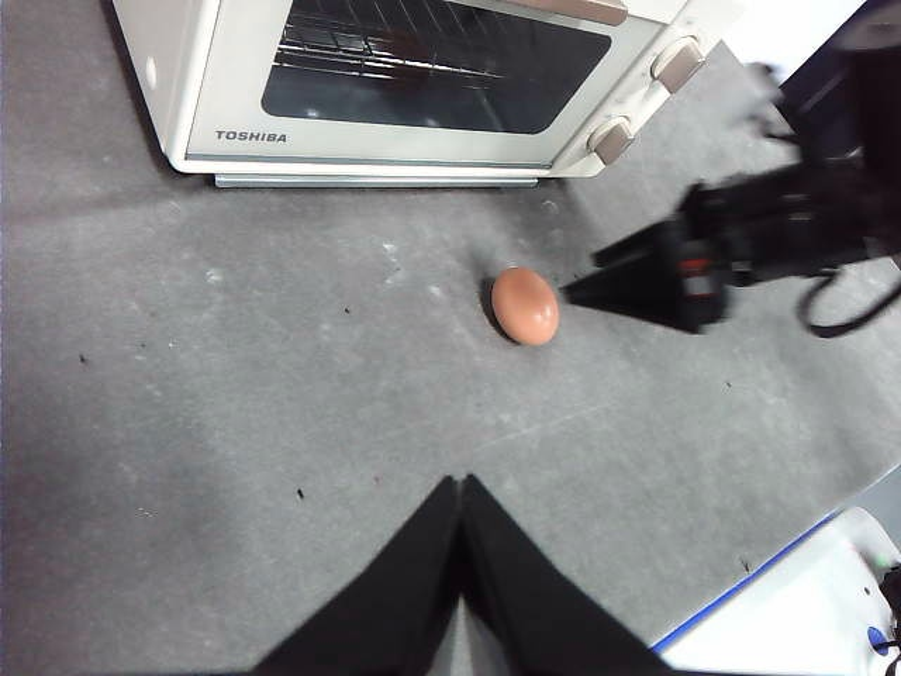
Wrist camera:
The oven is positioned to the gripper's left.
Centering the tool tip on the egg calls for a sideways translation of 1.7 inches right.
The oven has a depth from the camera of 12.8 inches.
Moving straight along its axis, the tool tip reaches the level of the egg after 12.8 inches.
